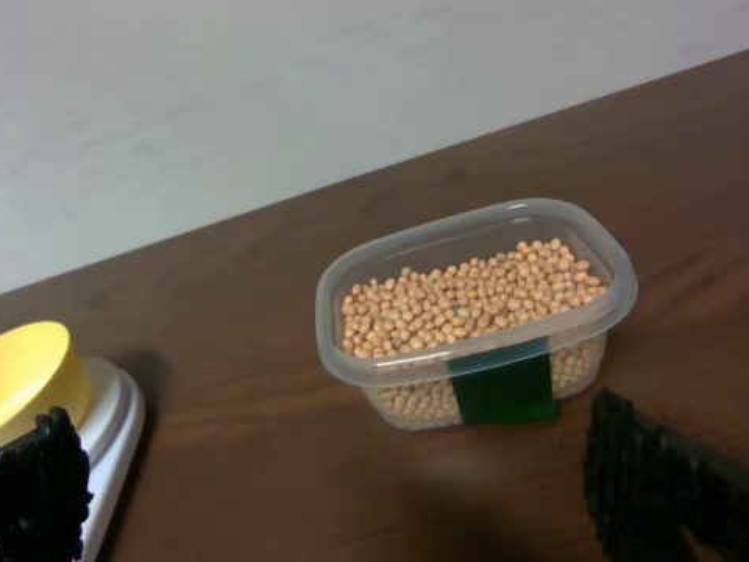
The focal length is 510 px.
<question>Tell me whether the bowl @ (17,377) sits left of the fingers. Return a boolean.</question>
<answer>true</answer>
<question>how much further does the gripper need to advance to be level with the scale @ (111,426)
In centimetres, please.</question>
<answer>18.9 centimetres</answer>
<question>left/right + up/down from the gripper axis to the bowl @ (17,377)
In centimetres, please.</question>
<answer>22.6 centimetres to the left, then 14.8 centimetres down</answer>
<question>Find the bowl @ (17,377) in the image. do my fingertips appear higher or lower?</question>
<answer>lower</answer>
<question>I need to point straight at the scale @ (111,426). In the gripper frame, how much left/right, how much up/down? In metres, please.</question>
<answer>0.141 metres to the left, then 0.156 metres down</answer>
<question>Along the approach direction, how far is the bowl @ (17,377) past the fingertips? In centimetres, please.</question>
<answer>23.2 centimetres</answer>
